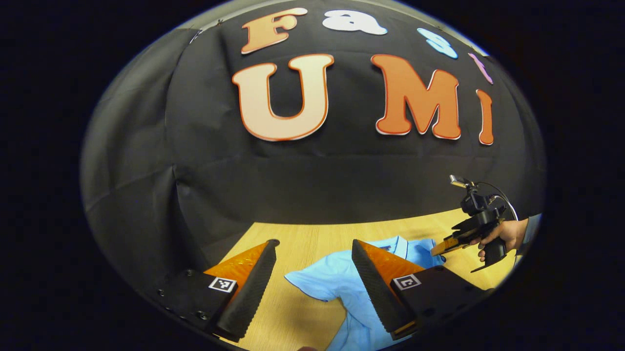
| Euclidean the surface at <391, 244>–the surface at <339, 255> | 178 mm |
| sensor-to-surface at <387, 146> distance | 436 mm |
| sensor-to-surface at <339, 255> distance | 407 mm |
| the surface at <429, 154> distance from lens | 413 mm |
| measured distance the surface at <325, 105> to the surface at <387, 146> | 234 mm |
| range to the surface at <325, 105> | 409 mm |
